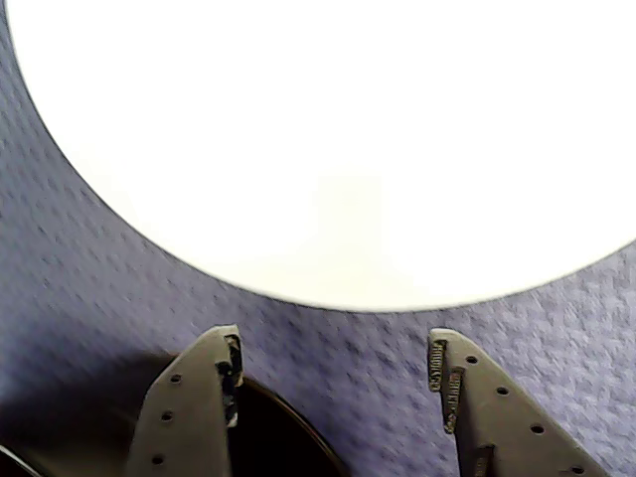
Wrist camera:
Looking through the camera, pixel column 411, row 337 is about 15.9 centimetres away.
Looking through the camera, pixel column 376, row 259 is about 15.7 centimetres away.
Measured from the camera, the farther of pixel column 567, row 127 and pixel column 428, row 321 is pixel column 428, row 321.
Along the camera's viewing axis, pixel column 616, row 372 is 14.1 centimetres out.
The photo places pixel column 561, row 108 at a depth of 13.3 centimetres.
Measured from the camera, pixel column 356, row 280 is 15.9 centimetres away.
The estimated distance from pixel column 428, row 321 to pixel column 411, row 337 is 0.7 centimetres.
